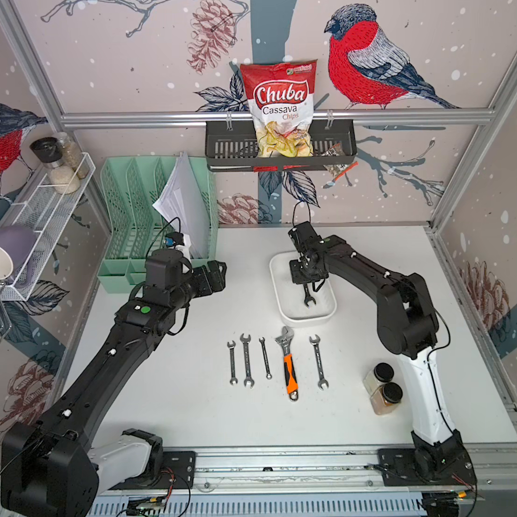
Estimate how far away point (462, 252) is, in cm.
113.5
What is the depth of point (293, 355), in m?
0.921
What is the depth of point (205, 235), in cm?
115.9
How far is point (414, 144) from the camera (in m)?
1.070
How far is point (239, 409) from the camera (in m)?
0.875
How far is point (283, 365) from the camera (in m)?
0.900
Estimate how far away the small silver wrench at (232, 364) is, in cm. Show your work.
Edges: (230, 343), (233, 385)
True size ≈ 10.9 cm
Size in the image = √((233 - 230)² + (385 - 343)²) = 42 px
Focal length ≈ 340 px
Distance = focal length · true size / size in the image = 340 · 10.9 / 42 = 88.2 cm
